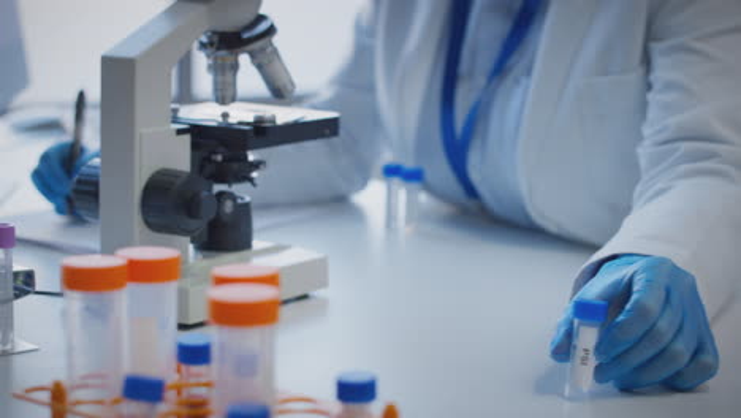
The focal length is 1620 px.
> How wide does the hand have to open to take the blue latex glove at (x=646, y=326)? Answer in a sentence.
It measures about 10.2 centimeters.
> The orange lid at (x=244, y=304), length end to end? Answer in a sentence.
I'd guess 3.6 centimeters.
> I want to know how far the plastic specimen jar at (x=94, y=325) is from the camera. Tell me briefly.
Approximately 92.5 centimeters.
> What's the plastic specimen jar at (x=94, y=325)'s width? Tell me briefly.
About 3.3 centimeters.
